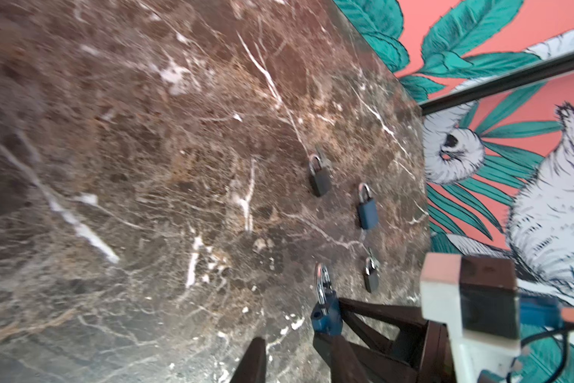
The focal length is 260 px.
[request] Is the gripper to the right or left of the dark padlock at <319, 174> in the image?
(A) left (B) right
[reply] A
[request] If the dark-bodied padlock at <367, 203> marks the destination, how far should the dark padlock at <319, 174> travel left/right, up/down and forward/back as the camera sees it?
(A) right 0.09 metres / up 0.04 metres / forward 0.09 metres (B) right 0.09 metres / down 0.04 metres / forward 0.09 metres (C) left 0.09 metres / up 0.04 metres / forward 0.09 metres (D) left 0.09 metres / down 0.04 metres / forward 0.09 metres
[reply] B
